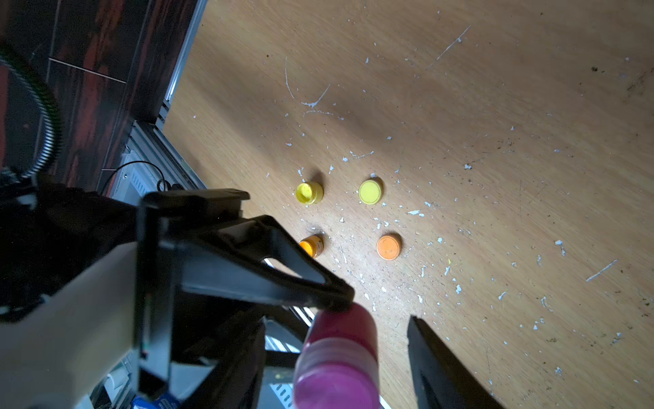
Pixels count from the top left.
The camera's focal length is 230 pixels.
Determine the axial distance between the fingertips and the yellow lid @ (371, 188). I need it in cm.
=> Roughly 23.2 cm ahead of the tips.
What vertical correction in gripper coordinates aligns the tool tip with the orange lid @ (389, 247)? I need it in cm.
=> You'd move 10.4 cm down.
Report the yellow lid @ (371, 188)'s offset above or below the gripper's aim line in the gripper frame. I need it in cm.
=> Move 3.8 cm down.
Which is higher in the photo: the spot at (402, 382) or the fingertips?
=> The fingertips are higher in the photo.
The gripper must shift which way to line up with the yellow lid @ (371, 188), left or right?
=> Pretty sure it's right.
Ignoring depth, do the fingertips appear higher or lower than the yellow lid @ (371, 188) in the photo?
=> The fingertips are lower in the photo.
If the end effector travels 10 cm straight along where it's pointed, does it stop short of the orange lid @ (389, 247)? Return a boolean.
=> true
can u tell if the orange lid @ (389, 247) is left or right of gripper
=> My answer: right.
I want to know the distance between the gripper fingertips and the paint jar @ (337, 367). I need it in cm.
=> roughly 1.4 cm
